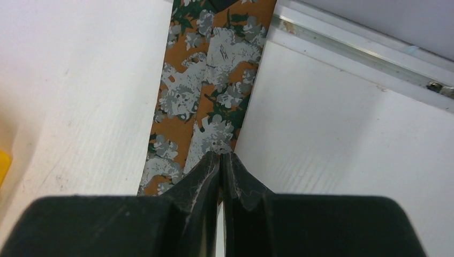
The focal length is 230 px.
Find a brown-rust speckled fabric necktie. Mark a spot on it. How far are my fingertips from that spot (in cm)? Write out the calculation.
Where the fingertips would meet: at (220, 156), depth ≈ 14.9 cm
Brown-rust speckled fabric necktie: at (216, 38), depth ≈ 17.4 cm
Forward = object depth - fingertip depth = 17.4 - 14.9 = 2.5 cm
Right of the fingertips ≈ -0.4 cm
Down from the fingertips ≈ -8.5 cm
Distance = √(forward² + right² + down²) = √(2.5² + (-0.4)² + (-8.5)²) = 8.9 cm
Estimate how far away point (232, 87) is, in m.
0.176
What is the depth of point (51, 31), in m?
0.204
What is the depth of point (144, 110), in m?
0.191
